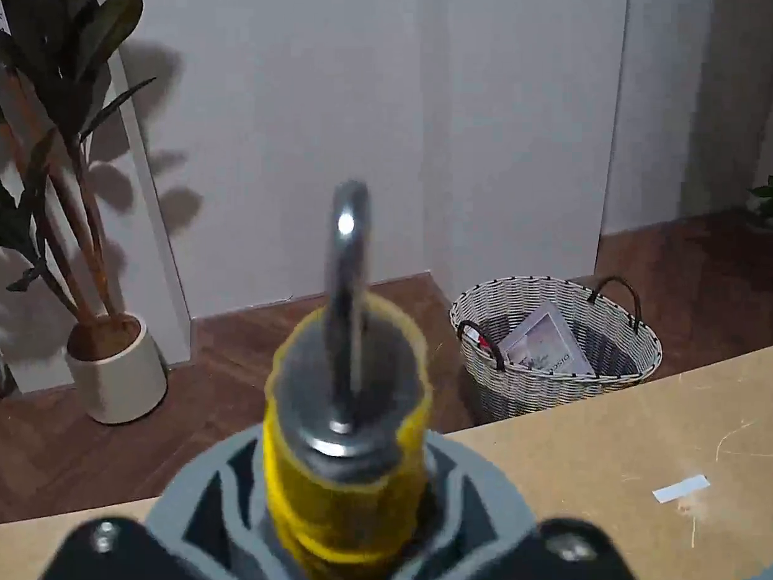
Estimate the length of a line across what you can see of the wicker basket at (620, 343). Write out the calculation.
Physical span ≈ 37.5 cm
Opposite edges: (462, 358), (640, 313)
Span in the image = √((640 − 462)² + (358 − 313)²) = 184 px
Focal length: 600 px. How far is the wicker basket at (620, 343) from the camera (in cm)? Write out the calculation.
Distance = focal length × physical span / span in the image = 600 × 37.5 / 184 = 122.3 cm
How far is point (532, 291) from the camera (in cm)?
136.4
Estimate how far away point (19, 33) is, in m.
1.128
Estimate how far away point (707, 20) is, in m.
1.788
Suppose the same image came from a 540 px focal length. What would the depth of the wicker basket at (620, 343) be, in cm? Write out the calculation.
Distance = focal length × physical span / span in the image = 540 × 37.5 / 184 = 110.1 cm
